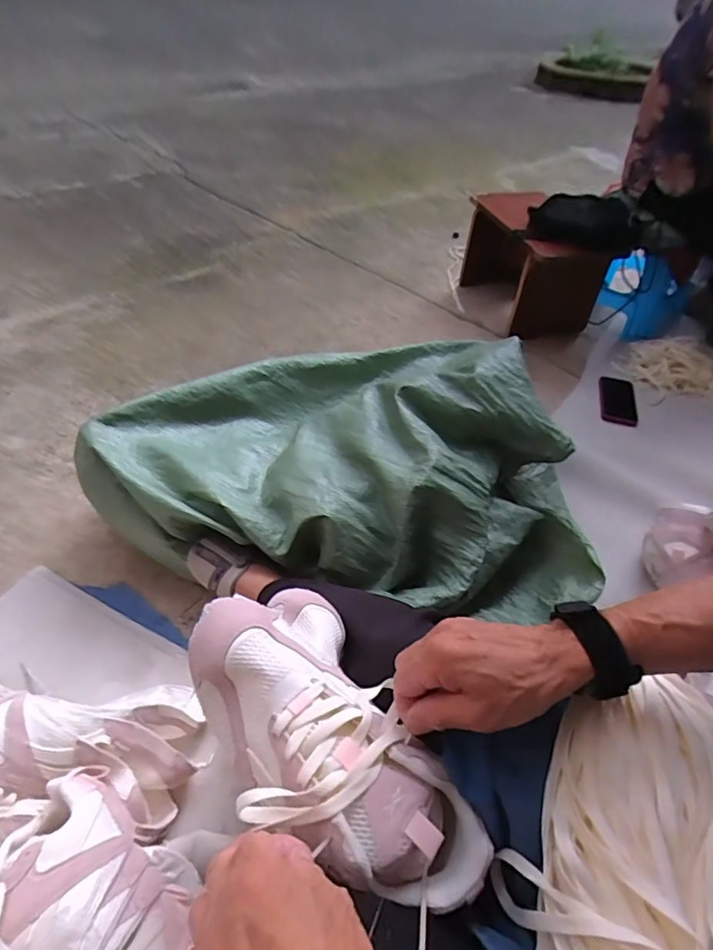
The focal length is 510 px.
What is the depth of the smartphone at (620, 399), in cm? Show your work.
Opposite edges: (618, 378), (618, 425)
Actual span across the line of sight: about 11.3 cm
Span in the image = 425 - 378 = 47 px
Distance from the camera = focal length * actual span / span in the image = 510 * 11.3 / 47 = 122.6 cm
